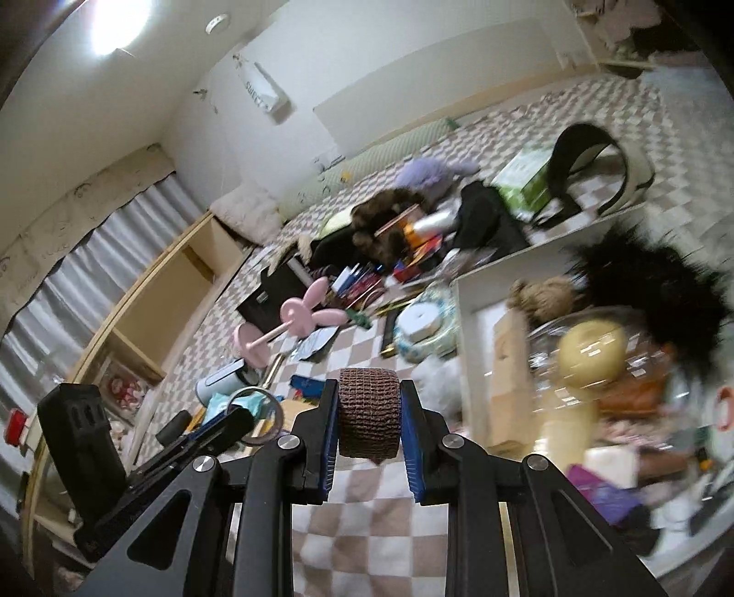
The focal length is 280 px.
Pixel (244, 115) — depth?
A) 626 millimetres B) 1028 millimetres
-> B
What is the Euclidean distance between the container at (466, 349) and the yellow ball at (592, 354)?
A) 248 millimetres B) 539 millimetres C) 114 millimetres D) 53 millimetres
-> C
What's farther from the viewpoint: the yellow ball at (592, 354) or the brown woven tape roll at (369, 416)?
A) the yellow ball B) the brown woven tape roll
-> A
Depth reading at the container at (466, 349)?
A) 161 millimetres B) 241 millimetres
-> B
What distance separates the brown woven tape roll at (369, 416) from pixel (420, 268)?
A) 217 millimetres B) 305 millimetres
-> B
